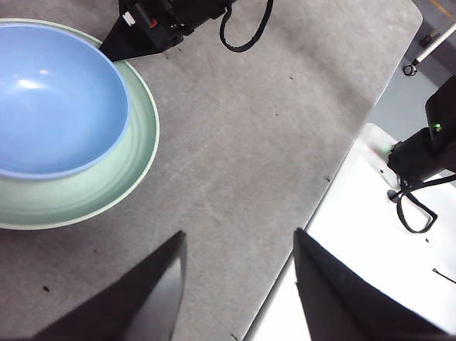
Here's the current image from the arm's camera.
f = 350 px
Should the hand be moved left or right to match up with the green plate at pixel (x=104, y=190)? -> left
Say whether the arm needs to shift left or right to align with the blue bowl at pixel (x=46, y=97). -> left
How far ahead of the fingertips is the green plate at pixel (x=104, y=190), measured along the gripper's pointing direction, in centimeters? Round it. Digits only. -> 16
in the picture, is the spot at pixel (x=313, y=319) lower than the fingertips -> yes
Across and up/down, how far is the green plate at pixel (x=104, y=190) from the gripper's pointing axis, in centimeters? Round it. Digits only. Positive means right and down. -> -11, 6
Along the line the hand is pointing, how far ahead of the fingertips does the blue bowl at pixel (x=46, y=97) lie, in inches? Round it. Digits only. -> 8
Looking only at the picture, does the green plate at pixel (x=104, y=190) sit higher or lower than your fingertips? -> higher
